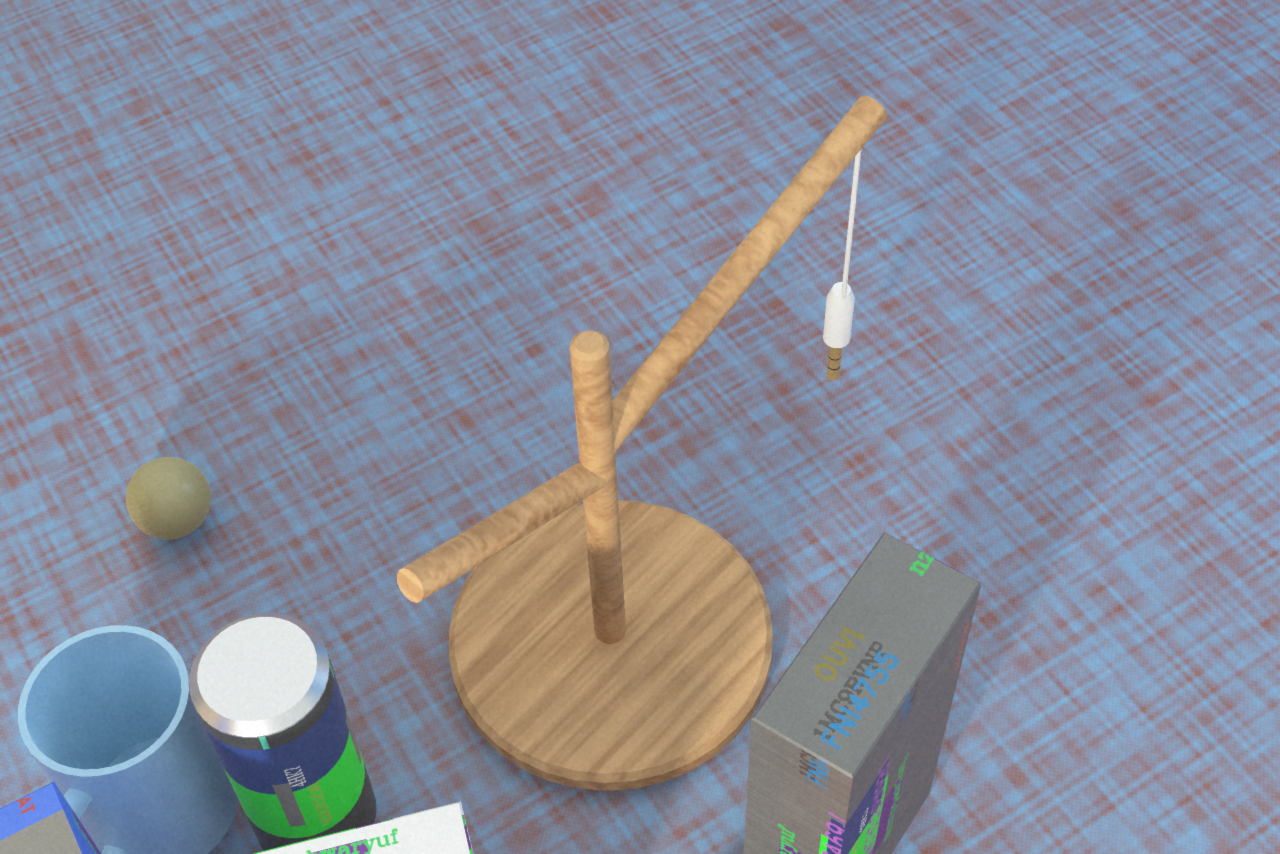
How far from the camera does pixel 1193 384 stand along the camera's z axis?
90.8 centimetres

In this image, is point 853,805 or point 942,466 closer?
point 853,805

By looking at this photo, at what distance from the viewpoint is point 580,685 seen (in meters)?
0.796

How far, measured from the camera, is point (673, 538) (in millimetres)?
842

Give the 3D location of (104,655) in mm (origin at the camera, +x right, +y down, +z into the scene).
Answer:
(-222, 95, 735)

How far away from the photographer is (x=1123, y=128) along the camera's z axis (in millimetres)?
1021

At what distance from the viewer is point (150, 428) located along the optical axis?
907 mm

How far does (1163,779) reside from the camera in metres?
0.777

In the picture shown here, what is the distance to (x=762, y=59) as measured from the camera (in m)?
1.063

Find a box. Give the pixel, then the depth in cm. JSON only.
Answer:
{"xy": [861, 711], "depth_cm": 60.6}

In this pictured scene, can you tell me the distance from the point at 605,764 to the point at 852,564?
0.528 ft

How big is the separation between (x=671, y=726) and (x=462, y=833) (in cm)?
19.5

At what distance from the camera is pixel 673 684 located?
0.795 metres

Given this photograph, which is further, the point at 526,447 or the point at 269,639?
the point at 526,447

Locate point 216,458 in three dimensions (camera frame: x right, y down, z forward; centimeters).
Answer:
(-21.4, 1.6, 89.4)

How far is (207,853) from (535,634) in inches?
6.76

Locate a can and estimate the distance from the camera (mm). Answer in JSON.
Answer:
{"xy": [281, 729], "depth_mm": 657}

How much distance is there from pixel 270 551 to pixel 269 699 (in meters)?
0.208

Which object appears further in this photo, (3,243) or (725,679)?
(3,243)
